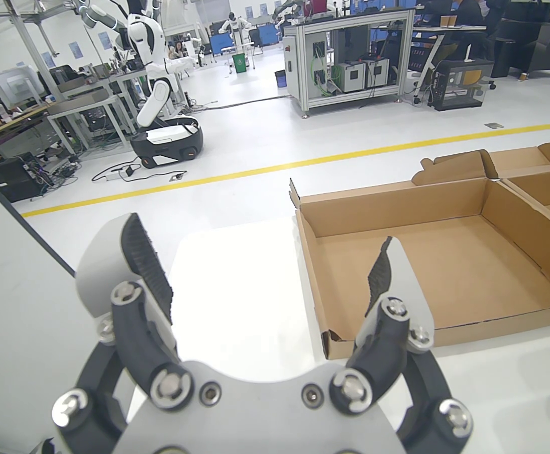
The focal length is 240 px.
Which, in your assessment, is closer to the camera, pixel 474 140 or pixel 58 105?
pixel 474 140

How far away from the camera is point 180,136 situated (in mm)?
2315

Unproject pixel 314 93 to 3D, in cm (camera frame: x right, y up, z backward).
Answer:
(46.8, 158.5, -285.9)

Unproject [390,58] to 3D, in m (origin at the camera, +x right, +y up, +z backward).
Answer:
(1.374, 1.997, -2.824)

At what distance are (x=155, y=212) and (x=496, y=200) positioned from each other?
1916 mm

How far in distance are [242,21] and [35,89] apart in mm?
4622

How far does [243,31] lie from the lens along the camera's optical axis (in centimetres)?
576.9

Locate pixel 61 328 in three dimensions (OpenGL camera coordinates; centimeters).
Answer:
(-44.5, -21.1, -45.3)

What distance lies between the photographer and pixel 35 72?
286.7 centimetres

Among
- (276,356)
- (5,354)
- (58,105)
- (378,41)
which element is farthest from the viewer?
(378,41)

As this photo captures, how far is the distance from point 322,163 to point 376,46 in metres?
2.60

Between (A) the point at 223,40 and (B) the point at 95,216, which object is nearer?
(B) the point at 95,216

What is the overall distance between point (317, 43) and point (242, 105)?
1438 millimetres

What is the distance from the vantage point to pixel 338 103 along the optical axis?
304.4cm

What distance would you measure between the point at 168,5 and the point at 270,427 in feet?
21.89

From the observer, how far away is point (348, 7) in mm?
2907

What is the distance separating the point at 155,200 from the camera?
1940 mm

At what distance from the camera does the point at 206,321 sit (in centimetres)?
33.7

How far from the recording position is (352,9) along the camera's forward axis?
285.2 centimetres

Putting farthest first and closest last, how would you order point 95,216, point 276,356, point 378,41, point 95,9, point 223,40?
1. point 223,40
2. point 378,41
3. point 95,9
4. point 95,216
5. point 276,356

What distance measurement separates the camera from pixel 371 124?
8.025 feet

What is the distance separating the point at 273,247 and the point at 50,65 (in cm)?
520.1

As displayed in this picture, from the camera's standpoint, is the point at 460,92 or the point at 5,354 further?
the point at 460,92
